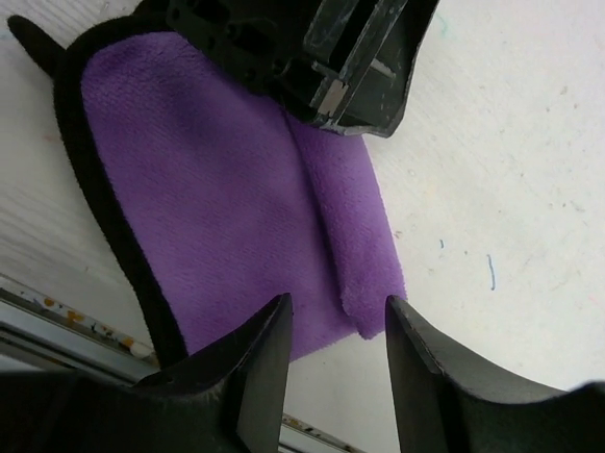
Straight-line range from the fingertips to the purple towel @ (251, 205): 6.5 cm.
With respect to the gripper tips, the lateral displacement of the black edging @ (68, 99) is 10.0 cm to the left.
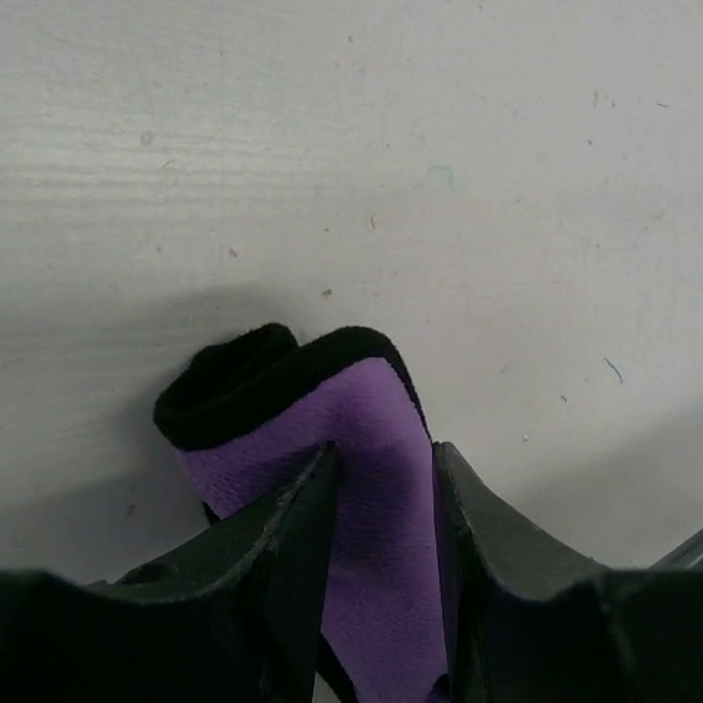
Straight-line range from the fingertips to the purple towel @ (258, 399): 3.5 cm.
